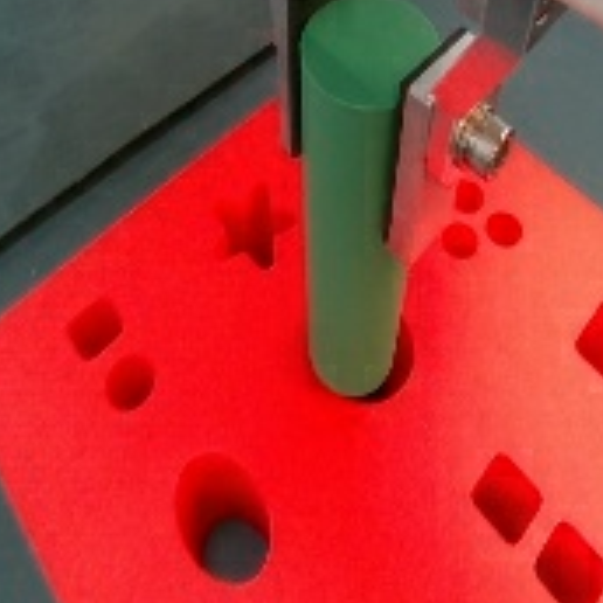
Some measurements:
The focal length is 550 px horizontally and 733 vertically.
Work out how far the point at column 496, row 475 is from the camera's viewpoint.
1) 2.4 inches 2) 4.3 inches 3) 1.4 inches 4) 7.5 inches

4) 7.5 inches

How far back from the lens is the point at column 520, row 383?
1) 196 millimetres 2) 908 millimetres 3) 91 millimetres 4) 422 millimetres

1) 196 millimetres

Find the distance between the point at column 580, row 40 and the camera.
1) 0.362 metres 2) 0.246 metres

1) 0.362 metres

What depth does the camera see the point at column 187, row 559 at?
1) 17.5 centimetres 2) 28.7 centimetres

1) 17.5 centimetres

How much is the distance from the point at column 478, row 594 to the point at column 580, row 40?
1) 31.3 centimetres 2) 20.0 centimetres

1) 31.3 centimetres

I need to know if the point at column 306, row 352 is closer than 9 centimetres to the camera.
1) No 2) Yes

1) No

